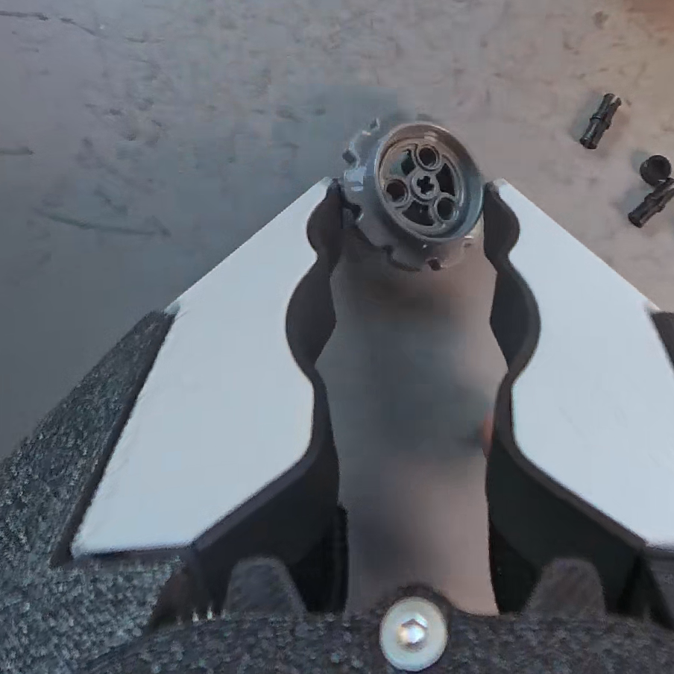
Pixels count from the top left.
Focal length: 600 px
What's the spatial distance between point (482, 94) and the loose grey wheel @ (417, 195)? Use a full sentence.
The segment joining point (482, 94) and the loose grey wheel @ (417, 195) has a length of 4.3 cm.

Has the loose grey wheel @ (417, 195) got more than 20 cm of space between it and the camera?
no

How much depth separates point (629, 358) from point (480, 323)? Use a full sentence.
The depth offset of point (480, 323) relative to point (629, 358) is 7.2 cm.

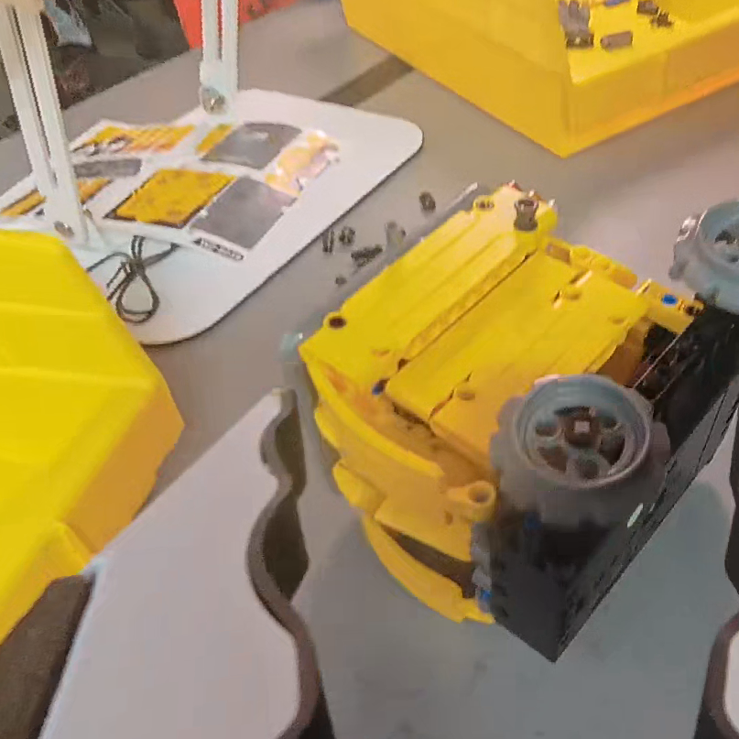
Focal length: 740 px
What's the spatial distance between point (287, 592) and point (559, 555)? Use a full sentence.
The segment joining point (287, 592) and point (559, 555) has a length of 7.8 cm.

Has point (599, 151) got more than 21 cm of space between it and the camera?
yes

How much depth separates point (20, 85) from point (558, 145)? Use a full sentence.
The depth offset of point (558, 145) relative to point (20, 85) is 6.0 cm.

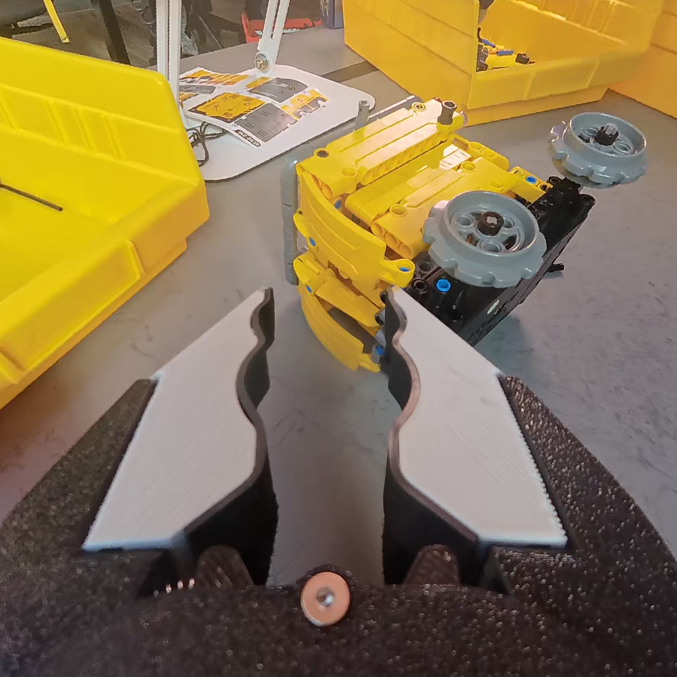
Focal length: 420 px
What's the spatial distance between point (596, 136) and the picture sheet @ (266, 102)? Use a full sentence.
The segment joining point (596, 136) and the picture sheet @ (266, 102) has a length of 32.3 cm.

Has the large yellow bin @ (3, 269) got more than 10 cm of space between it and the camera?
yes

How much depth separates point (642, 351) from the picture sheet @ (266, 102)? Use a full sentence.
The depth offset of the picture sheet @ (266, 102) relative to point (642, 351) is 16.5 cm.

